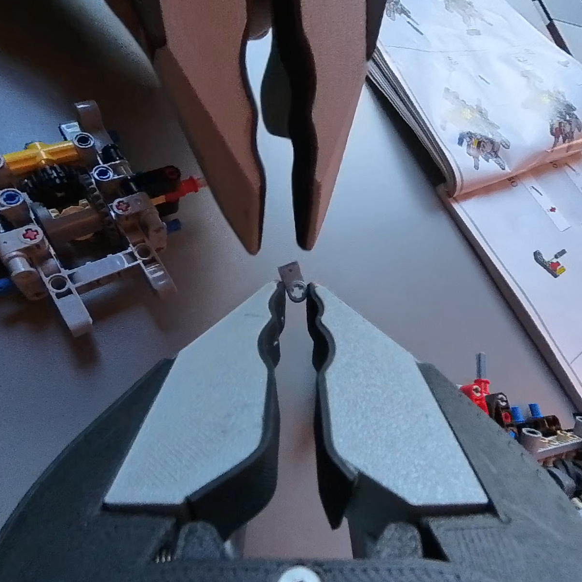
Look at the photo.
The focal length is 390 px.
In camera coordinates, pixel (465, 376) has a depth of 21.1 centimeters.
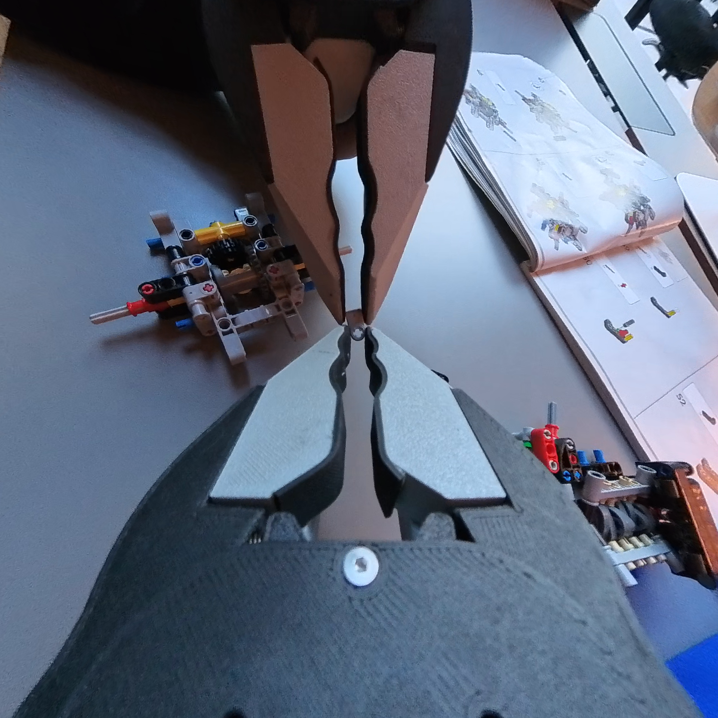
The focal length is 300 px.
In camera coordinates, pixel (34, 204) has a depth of 15.8 centimeters.
